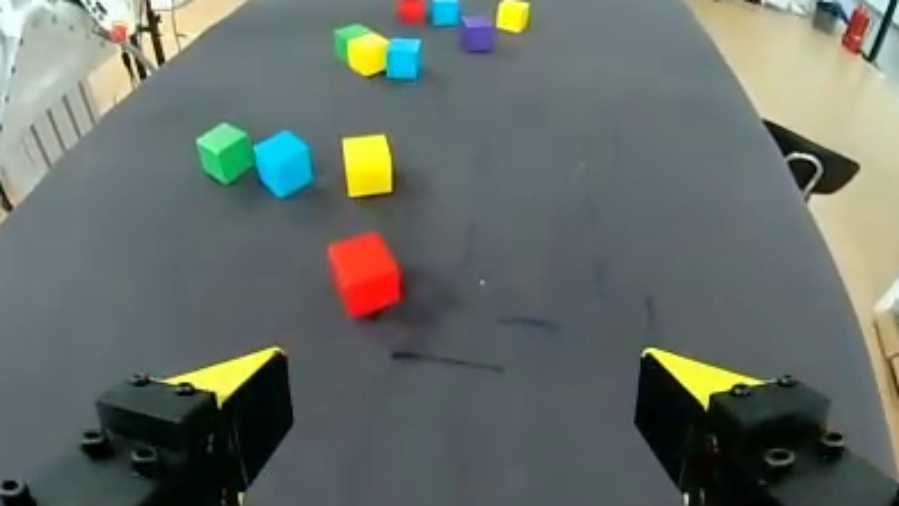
Operator: Estimate the red cube near (367, 273)'s real width, not how big it looks in the image. [cm] No need to be exact. Tell me briefly.
Robot: The red cube near (367, 273) has a width of 3 cm.
